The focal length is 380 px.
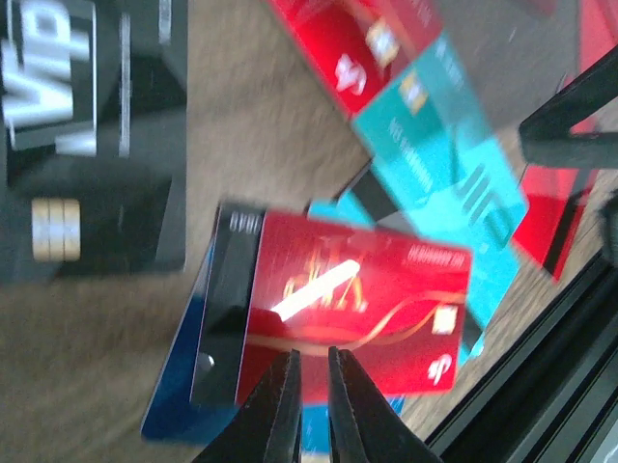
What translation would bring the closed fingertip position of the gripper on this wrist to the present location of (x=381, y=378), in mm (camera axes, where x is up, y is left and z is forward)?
(-13, -22, 29)

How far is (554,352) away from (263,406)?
193mm

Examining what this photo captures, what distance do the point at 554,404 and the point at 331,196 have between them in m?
0.164

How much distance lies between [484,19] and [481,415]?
0.170 m

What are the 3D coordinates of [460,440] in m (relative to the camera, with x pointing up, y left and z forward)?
(-0.091, -0.065, 0.166)

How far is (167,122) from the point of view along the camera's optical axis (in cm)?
8.9

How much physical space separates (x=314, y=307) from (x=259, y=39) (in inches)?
2.95

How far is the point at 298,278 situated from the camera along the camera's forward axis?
0.352 ft

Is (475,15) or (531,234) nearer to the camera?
(475,15)

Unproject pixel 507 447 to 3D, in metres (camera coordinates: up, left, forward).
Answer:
(-0.097, -0.089, 0.171)

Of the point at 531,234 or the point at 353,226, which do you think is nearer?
the point at 353,226

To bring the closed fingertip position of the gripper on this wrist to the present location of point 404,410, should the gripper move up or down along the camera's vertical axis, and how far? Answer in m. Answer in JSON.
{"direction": "down", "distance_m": 0.028}

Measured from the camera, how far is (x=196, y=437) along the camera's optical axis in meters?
0.097

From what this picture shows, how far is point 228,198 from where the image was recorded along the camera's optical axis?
0.322 ft

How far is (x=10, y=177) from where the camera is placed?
0.247ft

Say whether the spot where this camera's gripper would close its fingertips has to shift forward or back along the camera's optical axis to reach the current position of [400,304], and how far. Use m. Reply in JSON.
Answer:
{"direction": "forward", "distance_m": 0.031}

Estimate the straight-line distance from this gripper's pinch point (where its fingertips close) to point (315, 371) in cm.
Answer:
1.7

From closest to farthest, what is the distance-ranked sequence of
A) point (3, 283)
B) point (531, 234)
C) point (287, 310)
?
point (3, 283), point (287, 310), point (531, 234)

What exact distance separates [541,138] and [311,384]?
10.6cm

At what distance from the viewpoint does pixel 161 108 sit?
0.291 ft

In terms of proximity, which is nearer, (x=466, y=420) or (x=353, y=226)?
(x=353, y=226)

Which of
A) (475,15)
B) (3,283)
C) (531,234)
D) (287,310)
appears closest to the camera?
(3,283)

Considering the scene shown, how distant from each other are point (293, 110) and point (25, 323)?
8.1 centimetres

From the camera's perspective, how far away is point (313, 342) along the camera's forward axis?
11.1 centimetres

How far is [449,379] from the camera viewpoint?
14.0 cm

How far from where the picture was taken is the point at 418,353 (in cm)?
13.2

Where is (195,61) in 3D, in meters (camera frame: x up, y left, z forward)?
(0.042, 0.029, 0.092)
